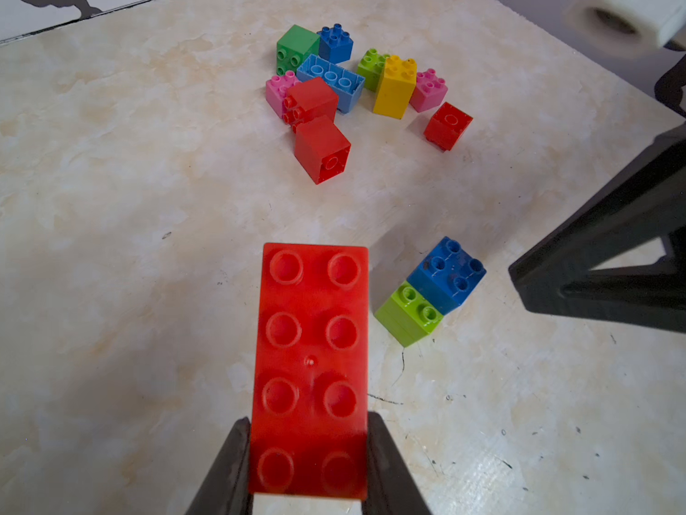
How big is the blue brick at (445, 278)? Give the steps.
Real size: about 3.6 cm
Opposite edges: (426, 299), (468, 254)
Apparent size = sqrt((468 - 426)^2 + (299 - 254)^2) = 62 px
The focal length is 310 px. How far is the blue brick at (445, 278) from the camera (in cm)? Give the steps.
Distance from the camera = focal length * real size / apparent size = 310 * 3.6 / 62 = 18.0 cm
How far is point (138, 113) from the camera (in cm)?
29.5
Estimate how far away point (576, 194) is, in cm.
30.3
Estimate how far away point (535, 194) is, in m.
0.298
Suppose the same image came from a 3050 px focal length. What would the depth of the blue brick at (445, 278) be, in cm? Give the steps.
Distance from the camera = focal length * real size / apparent size = 3050 * 3.6 / 62 = 177.1 cm
